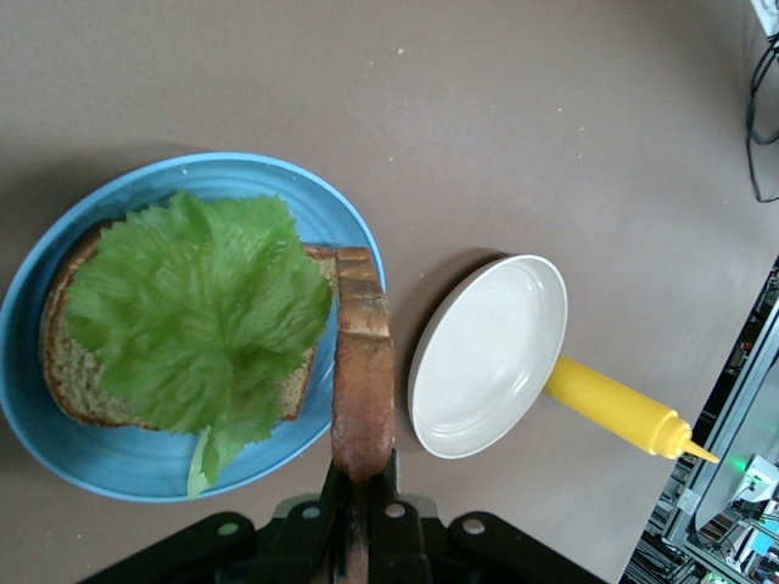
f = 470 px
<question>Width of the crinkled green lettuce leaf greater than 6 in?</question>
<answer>nope</answer>
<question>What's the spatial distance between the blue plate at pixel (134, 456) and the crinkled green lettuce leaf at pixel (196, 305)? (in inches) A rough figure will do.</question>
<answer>approximately 4 in</answer>
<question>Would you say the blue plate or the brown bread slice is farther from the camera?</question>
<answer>the blue plate</answer>
